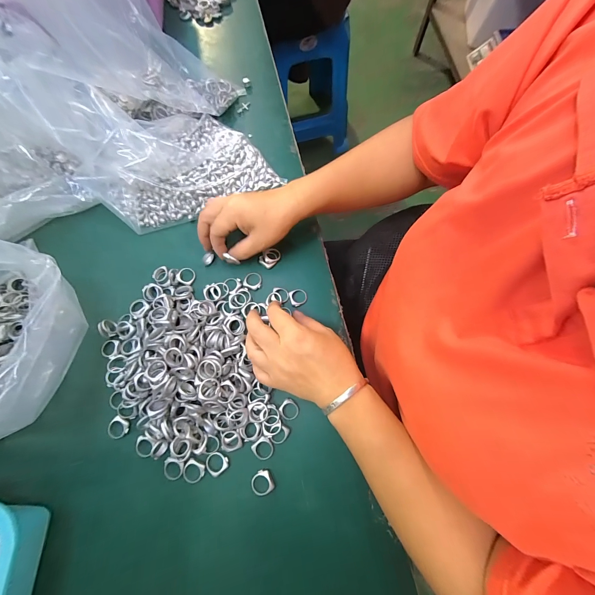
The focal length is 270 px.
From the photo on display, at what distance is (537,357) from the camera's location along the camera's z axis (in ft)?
0.472

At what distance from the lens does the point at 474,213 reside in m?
0.184

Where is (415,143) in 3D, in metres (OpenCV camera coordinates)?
(0.125, -0.162, 0.285)

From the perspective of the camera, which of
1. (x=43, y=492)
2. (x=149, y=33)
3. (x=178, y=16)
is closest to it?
(x=43, y=492)

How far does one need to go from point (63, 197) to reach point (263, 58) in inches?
15.43

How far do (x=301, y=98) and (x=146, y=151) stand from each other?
1.145 metres

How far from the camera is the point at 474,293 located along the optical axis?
0.606ft

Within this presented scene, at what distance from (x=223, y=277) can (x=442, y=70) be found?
1.543 meters

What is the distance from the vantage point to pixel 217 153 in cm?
38.9

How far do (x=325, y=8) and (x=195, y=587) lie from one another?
1.160 m

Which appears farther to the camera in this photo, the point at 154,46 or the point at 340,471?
the point at 154,46

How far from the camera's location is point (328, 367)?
0.855ft

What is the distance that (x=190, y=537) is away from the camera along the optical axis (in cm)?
27.9

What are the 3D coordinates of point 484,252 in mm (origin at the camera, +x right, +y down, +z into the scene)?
(124, -30, 180)

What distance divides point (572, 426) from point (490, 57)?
26.8 centimetres

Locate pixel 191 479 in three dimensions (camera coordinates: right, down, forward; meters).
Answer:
(-0.114, 0.196, 0.292)

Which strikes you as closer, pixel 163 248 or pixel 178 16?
pixel 163 248

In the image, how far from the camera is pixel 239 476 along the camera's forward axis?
0.293 metres

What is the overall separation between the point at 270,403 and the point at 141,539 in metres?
0.181

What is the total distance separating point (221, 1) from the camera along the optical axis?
0.490m

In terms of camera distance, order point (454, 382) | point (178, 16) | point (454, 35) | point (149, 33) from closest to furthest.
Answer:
point (454, 382) < point (149, 33) < point (178, 16) < point (454, 35)

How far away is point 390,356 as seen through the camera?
265mm

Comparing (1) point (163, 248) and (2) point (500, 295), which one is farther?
(1) point (163, 248)
